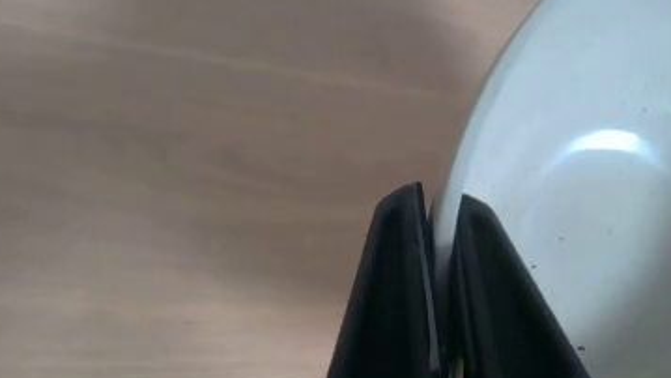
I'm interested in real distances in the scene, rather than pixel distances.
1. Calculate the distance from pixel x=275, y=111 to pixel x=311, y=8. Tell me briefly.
Approximately 47 mm.
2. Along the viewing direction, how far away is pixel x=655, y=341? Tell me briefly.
I'd say 154 mm.
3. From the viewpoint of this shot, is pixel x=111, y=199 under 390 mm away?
yes
